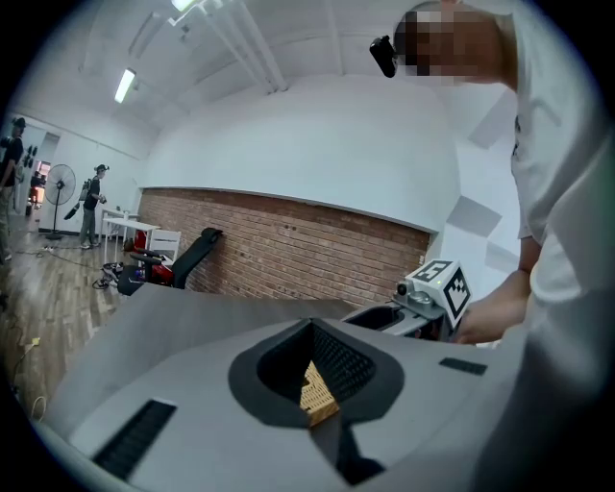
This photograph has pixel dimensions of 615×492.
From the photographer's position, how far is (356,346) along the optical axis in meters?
0.07

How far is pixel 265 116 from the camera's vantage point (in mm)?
1239

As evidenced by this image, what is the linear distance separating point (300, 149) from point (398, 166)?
2.649 ft

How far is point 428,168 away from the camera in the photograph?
847 mm

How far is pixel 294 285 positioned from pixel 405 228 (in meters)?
1.03

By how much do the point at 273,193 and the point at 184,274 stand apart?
3.605 ft

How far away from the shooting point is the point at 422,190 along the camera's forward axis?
2.824 ft

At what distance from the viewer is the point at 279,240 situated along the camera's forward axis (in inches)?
50.26

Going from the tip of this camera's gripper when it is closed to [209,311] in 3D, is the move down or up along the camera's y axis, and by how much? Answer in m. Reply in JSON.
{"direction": "down", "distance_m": 0.211}

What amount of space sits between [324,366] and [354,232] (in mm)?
1105

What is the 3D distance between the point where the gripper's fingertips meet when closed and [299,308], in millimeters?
714

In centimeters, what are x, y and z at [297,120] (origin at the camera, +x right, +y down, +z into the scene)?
(-11.2, -121.9, 113.8)

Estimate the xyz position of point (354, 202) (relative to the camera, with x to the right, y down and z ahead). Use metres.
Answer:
(0.322, -0.317, 0.986)

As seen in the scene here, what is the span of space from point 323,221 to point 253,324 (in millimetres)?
911

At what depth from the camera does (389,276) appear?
3.383 feet

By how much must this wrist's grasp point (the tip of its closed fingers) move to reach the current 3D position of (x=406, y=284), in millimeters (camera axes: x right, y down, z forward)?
(144, 6, 87)

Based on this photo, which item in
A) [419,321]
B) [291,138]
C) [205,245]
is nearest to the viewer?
[419,321]

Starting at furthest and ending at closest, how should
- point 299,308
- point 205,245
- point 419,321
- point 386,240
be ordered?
point 205,245 → point 386,240 → point 299,308 → point 419,321

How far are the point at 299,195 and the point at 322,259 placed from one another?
21.51 inches

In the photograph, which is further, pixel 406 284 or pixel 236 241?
pixel 236 241

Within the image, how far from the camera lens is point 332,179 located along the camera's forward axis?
1.03m

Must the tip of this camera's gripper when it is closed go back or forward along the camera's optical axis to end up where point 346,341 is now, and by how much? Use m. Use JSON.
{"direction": "back", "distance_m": 0.036}

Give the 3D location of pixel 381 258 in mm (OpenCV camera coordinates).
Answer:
(558, 89, 1055)

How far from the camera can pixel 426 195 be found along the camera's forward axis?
853 millimetres

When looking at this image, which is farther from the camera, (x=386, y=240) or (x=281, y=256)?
(x=281, y=256)

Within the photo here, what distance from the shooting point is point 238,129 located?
1.32 meters

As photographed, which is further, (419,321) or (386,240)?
(386,240)
